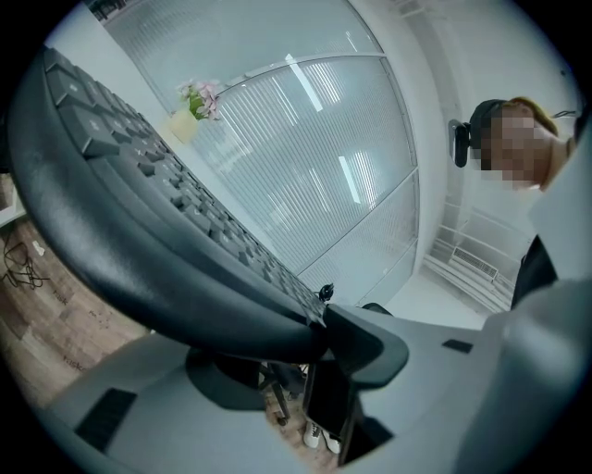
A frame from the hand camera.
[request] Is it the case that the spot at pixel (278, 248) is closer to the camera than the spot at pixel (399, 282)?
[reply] yep
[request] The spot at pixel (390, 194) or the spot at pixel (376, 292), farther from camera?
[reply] It would be the spot at pixel (376, 292).
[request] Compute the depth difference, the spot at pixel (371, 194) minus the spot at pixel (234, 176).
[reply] It's 0.391 m deeper.
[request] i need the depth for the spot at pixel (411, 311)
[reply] The spot at pixel (411, 311) sits about 2.027 m away.
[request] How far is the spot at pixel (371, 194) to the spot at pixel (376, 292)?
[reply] 1.439 m or so.
